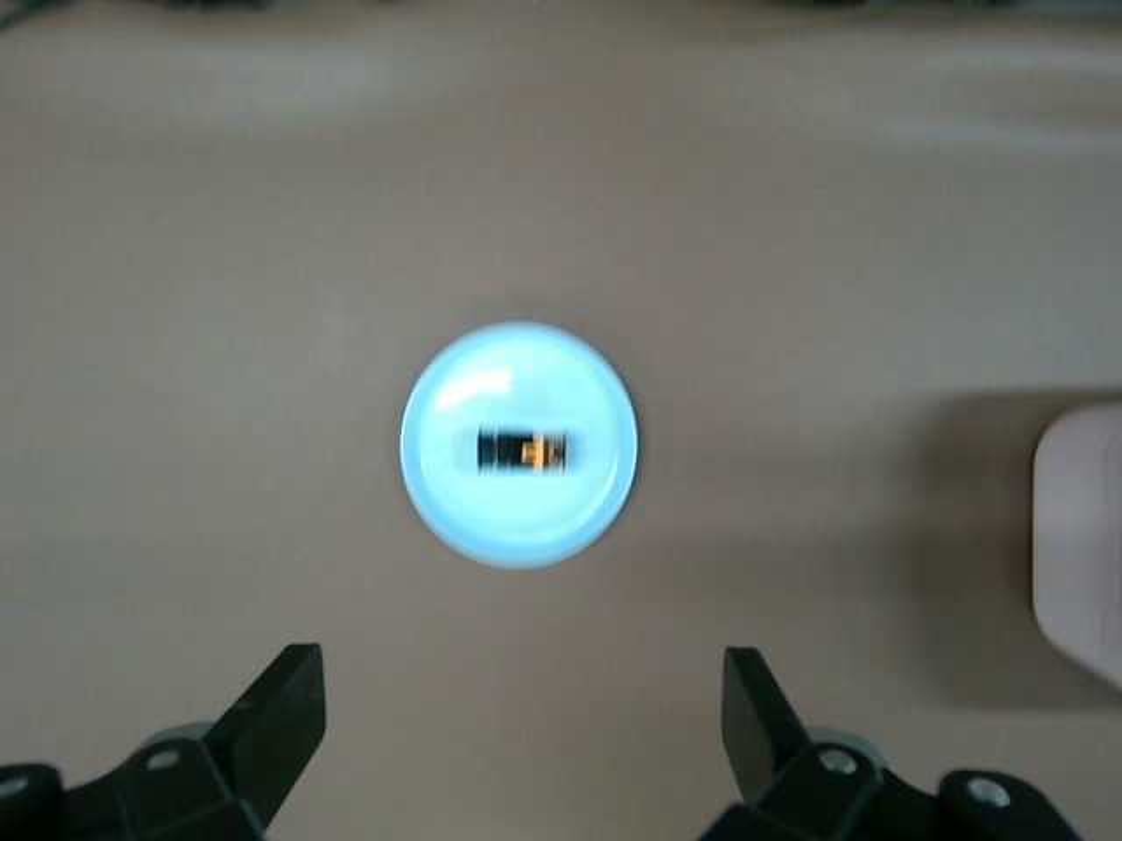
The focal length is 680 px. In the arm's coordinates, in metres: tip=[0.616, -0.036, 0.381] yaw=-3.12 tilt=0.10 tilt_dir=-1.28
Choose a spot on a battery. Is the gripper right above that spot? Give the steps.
Battery: pixel (528, 451)
Going straight down, the gripper lands at: (568, 510)
Error right in the picture ≈ -0.029 m
Error up in the picture ≈ 0.049 m
Picture right, in the arm's axes = (cos(yaw), sin(yaw)) = (cos(-3.12), sin(-3.12)) = (-1.000, -0.022)
Picture up, in the arm's axes = (-sin(yaw), cos(yaw)) = (0.022, -1.000)
Move = error right × picture right + error up × picture up = -0.029 × (-1.000, -0.022) + 0.049 × (0.022, -1.000) = (0.030, -0.048) m
Goal = tip + move = (0.616, -0.036) + (0.030, -0.048) = (0.646, -0.084) m
Distance to move = √(0.030² + (-0.048)²) = 0.057 m
Lined up (within 0.02 m)? 0.057 ≥ 0.02, so no
